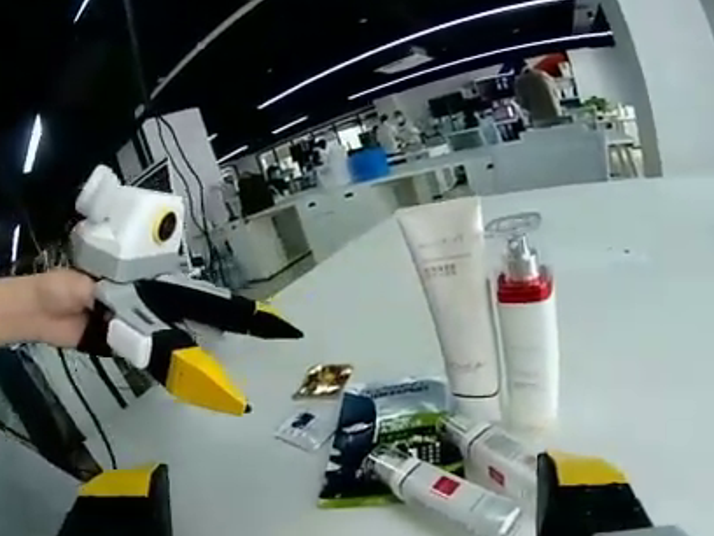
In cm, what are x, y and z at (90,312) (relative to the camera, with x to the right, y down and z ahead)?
(-19.0, 2.8, 21.1)

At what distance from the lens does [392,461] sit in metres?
0.24

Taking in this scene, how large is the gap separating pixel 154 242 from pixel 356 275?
0.56 metres

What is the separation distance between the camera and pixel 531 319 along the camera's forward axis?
21.7 centimetres

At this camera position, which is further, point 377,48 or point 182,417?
point 377,48

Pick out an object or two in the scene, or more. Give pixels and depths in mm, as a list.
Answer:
- tall white tube [452, 300]: 251 mm
- red collar [524, 289]: 215 mm
- small gold packet [321, 382]: 423 mm

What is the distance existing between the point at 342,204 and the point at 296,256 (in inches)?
48.94

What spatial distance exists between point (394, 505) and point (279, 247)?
12.542 ft

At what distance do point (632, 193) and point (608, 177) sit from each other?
0.883 ft

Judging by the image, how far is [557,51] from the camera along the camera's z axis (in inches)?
171.10

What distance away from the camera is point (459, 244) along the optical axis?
0.785 feet

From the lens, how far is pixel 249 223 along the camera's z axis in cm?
369.4

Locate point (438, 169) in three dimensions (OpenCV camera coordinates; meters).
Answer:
(0.578, -0.712, 2.527)

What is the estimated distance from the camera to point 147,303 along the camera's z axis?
0.25 metres

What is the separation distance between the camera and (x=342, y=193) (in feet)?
9.53

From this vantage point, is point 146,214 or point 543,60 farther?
point 543,60

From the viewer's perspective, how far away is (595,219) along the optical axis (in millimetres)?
631

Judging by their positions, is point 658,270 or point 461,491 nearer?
point 461,491
